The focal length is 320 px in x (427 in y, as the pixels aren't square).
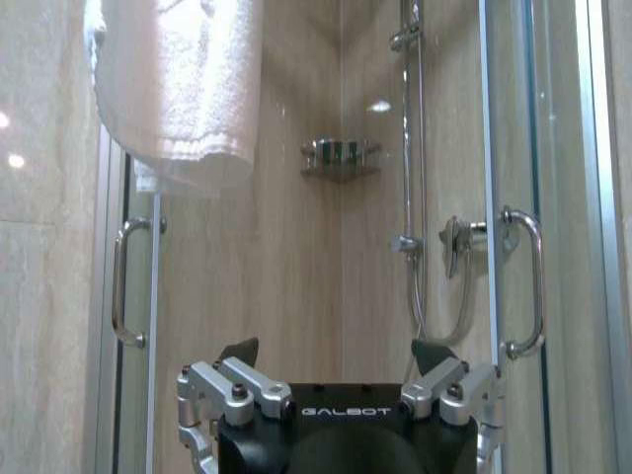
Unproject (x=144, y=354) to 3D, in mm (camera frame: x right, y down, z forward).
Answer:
(-284, 140, 520)

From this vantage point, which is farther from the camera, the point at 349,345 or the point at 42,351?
the point at 349,345

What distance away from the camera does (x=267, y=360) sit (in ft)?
3.716

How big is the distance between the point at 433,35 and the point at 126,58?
1.006 m

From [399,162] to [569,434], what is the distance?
0.741m

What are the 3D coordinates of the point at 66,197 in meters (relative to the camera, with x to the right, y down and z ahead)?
(-0.653, -0.081, 0.826)

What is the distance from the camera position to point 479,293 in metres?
0.898

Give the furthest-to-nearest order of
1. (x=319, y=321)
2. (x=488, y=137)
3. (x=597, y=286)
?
1. (x=319, y=321)
2. (x=597, y=286)
3. (x=488, y=137)

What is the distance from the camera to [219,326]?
1048mm

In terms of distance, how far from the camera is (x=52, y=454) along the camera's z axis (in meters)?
0.774

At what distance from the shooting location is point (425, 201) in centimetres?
105.2

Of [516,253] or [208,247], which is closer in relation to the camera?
[516,253]

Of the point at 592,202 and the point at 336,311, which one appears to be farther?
the point at 336,311

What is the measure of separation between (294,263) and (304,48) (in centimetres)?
64.5

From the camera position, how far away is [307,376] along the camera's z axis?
1225mm

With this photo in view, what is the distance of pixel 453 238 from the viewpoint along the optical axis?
2.847 feet

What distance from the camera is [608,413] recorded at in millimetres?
632

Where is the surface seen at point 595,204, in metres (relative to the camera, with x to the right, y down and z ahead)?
(0.586, -0.055, 0.674)

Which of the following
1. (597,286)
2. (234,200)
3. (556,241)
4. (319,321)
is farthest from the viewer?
(319,321)

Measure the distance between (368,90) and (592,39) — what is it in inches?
28.18

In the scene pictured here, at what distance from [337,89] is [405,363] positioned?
88.4 cm

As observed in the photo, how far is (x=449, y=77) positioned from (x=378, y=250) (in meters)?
0.491

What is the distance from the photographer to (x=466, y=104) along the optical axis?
3.151 ft
